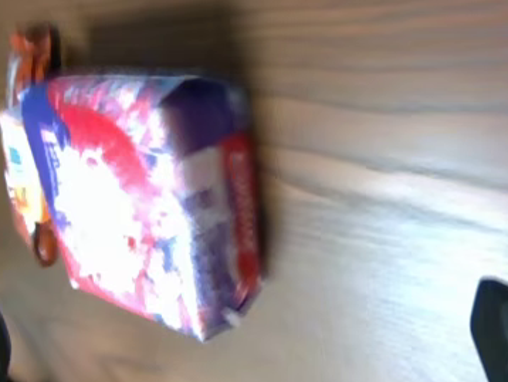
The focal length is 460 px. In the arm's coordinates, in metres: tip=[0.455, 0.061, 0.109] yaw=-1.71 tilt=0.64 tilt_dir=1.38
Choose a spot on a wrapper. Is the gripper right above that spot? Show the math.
Wrapper: at (139, 142)
Going straight down, the gripper lands at: (406, 154)
Error right in the image ≈ -0.092 m
Error up in the image ≈ 0.001 m
Image right, in the arm's axes = (cos(yaw), sin(yaw)) = (cos(-1.71), sin(-1.71)) = (-0.139, -0.990)
Image up, in the arm's axes = (-sin(yaw), cos(yaw)) = (0.990, -0.139)
Move = error right × image right + error up × image up = -0.092 × (-0.139, -0.990) + 0.001 × (0.990, -0.139) = (0.014, 0.091) m
Target = tip + move = (0.455, 0.061) + (0.014, 0.091) = (0.469, 0.152) m
Distance to move = √(0.014² + 0.091²) = 0.092 m
Lined up (within 0.02 m)? 0.092 ≥ 0.02, so no
